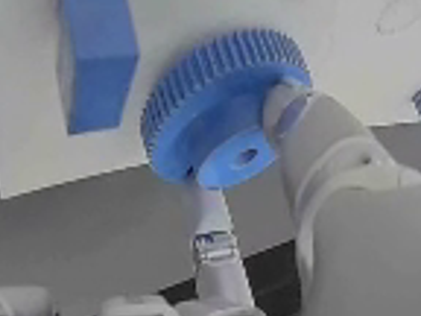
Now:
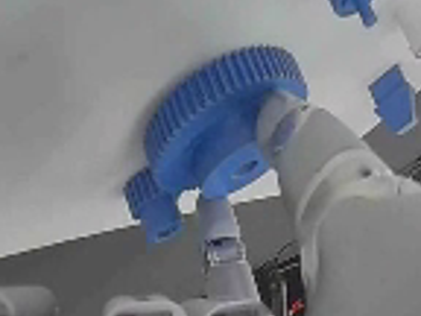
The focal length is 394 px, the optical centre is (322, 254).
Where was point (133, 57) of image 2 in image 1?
out of view
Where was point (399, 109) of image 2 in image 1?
out of view
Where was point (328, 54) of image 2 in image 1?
out of view
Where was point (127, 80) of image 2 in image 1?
out of view
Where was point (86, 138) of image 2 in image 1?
out of view
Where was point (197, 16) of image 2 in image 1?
out of view
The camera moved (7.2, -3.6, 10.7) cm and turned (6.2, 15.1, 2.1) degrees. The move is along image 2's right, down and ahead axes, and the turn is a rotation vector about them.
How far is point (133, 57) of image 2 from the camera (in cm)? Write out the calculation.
Match in image 1: out of view, so can't triangulate
Depth by eye ≈ 9.0 cm
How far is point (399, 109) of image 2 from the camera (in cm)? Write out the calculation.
Match in image 1: out of view, so can't triangulate
Depth by eye ≈ 19.1 cm
